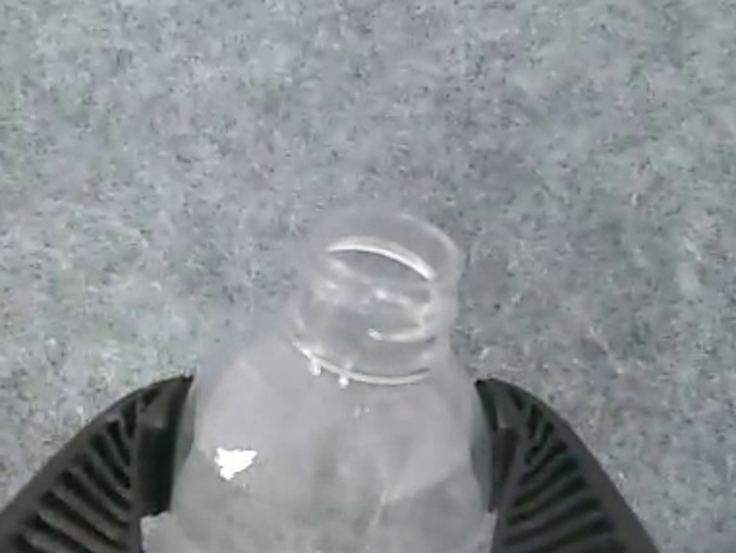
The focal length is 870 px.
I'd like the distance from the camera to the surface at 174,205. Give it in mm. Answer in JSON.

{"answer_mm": 226}

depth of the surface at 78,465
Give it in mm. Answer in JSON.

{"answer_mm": 109}

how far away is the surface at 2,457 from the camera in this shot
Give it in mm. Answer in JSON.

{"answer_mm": 210}

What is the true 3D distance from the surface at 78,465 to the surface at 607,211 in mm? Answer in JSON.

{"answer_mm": 153}

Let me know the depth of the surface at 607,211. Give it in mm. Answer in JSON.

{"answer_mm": 220}

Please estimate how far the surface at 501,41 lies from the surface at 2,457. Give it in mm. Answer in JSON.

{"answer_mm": 166}

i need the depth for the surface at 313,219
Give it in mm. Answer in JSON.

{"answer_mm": 223}

